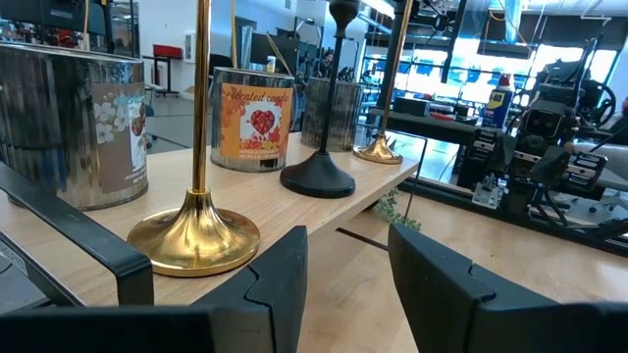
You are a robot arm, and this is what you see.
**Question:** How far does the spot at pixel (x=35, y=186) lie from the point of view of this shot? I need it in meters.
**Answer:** It's about 0.152 meters away.

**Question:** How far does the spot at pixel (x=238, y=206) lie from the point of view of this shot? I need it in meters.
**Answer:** It's about 0.226 meters away.

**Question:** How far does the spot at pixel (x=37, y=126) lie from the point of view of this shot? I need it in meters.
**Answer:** It's about 0.165 meters away.

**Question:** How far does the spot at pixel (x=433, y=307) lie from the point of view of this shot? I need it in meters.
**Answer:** It's about 0.075 meters away.

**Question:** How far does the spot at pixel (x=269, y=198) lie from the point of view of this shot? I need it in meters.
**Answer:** It's about 0.247 meters away.

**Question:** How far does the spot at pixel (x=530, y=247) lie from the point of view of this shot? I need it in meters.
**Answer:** It's about 0.573 meters away.

